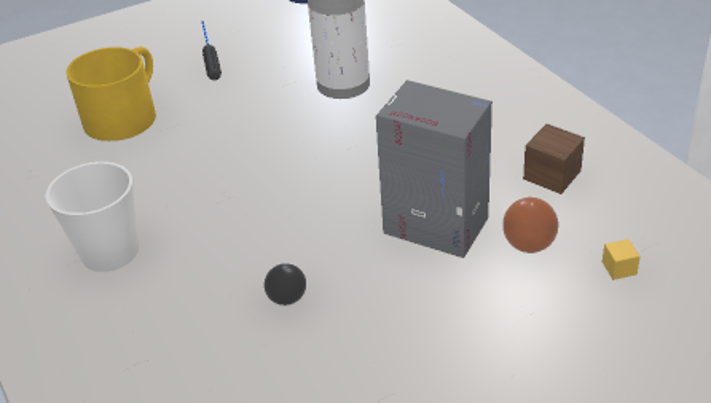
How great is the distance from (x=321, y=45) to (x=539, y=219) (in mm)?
377

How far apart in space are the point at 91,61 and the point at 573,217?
1.969 feet

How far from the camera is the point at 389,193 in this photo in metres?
0.923

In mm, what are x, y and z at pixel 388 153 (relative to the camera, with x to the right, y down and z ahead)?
(32, -46, 889)

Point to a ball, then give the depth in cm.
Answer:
[284,284], 87.4 cm

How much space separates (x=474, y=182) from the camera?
890mm

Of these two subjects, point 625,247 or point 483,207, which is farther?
point 483,207

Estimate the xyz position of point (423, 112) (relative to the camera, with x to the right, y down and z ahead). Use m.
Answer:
(0.064, -0.084, 0.864)

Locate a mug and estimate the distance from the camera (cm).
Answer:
[117,101], 108.6 cm

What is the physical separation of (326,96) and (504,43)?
0.264 metres

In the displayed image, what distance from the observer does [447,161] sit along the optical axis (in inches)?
33.74

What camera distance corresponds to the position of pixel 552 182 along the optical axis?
0.991 m

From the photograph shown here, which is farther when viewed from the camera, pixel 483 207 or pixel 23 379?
pixel 483 207

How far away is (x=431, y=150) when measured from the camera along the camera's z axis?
858 millimetres

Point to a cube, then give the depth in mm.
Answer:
[553,158], 969 mm

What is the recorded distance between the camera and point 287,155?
42.44 inches

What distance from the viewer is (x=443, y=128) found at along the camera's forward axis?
0.843 meters

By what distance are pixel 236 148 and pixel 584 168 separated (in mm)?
404

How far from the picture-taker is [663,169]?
1012 mm
